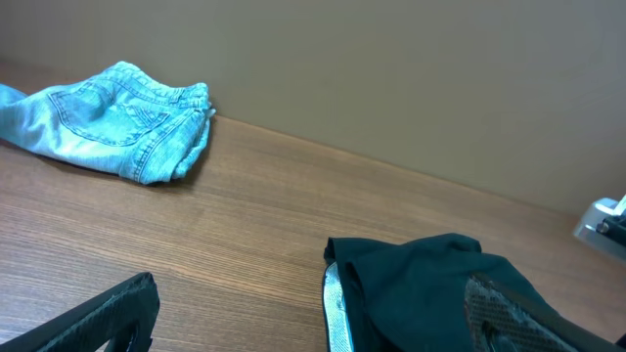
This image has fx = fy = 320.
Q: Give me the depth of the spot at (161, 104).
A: Around 50.0 cm
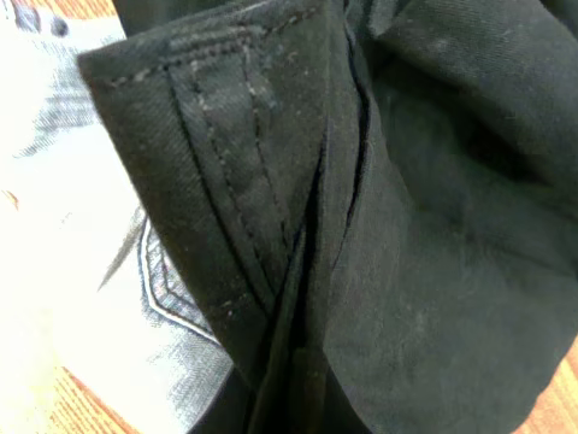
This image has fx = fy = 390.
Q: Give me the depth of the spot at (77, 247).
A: Around 13.0 cm
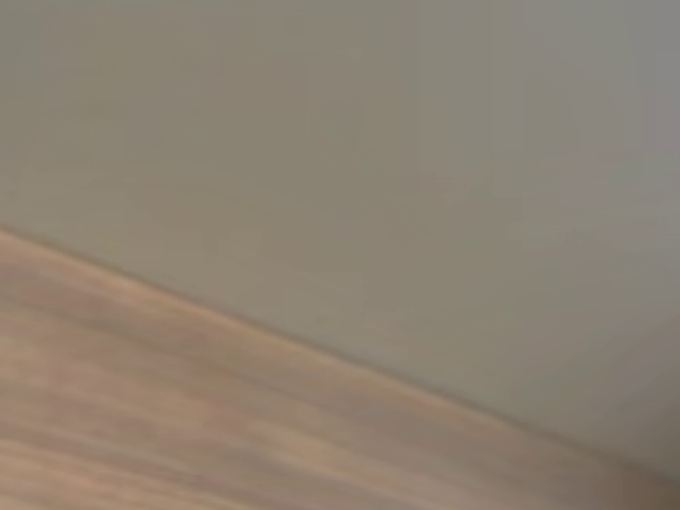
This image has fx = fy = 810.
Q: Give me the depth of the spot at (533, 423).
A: Around 80.3 cm
